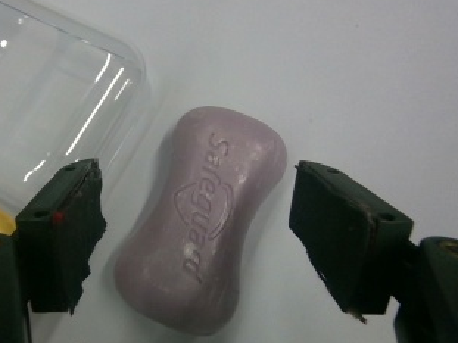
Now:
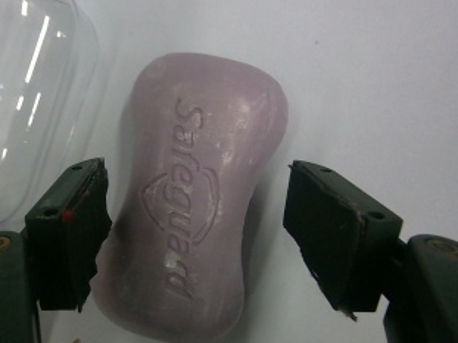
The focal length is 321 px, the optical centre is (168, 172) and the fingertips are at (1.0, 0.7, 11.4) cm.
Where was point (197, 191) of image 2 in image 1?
[217, 199]
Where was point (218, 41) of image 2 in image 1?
[240, 108]
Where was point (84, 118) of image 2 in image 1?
[129, 145]
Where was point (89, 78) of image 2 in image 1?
[138, 117]
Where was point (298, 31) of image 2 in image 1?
[298, 110]
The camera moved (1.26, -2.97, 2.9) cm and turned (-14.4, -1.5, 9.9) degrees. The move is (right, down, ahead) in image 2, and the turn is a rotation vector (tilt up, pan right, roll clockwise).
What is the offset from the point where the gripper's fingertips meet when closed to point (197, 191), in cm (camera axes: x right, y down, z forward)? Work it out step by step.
In image 1: (217, 199)
Lens distortion: small
Corrected for the turn = (217, 199) rotated by (14.4, 1.5, -9.9) degrees = (223, 108)
Disparity in y = 108 - 191 = -83 px
Pixels from centre = 108 - 172 = -64 px
Depth = (focal length * move down - pixels from centre * move ahead) / disparity = (321 * (-2.97) - (-64) * 2.9) / (-83) = (-953.37 - (-185.6)) / (-83) = -767.77 / (-83) = 9.3 cm
Right of the camera = (x - centre x) * depth / focal length = (197 - 168) * 9.3 / 321 = 0.8 cm
Down from the camera = (y - centre y) * depth / focal length = (191 - 172) * 9.3 / 321 = 0.6 cm
From the fingertips = (right, down, depth) - fingertips = (0.8, 0.6, 9.3) - (1.0, 0.7, 11.4) = (-0.2, -0.1, -2.1) cm
Is that point where the fingertips would close? yes
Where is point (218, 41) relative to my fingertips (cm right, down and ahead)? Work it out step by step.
In image 1: (240, 108)
Lens distortion: small
Corrected for the turn = (240, 108) rotated by (14.4, 1.5, -9.9) degrees = (235, 3)
Disparity in y = 3 - 41 = -38 px
Pixels from centre = 3 - 172 = -169 px
Depth = (focal length * move down - pixels from centre * move ahead) / disparity = (321 * (-2.97) - (-169) * 2.9) / (-38) = (-953.37 - (-490.1)) / (-38) = -463.27 / (-38) = 12.2 cm
Right of the camera = (x - centre x) * depth / focal length = (218 - 168) * 12.2 / 321 = 1.9 cm
Down from the camera = (y - centre y) * depth / focal length = (41 - 172) * 12.2 / 321 = -5.0 cm
From the fingertips = (right, down, depth) - fingertips = (1.9, -5.0, 12.2) - (1.0, 0.7, 11.4) = (0.9, -5.7, 0.8) cm
Is that point where the fingertips would close? no
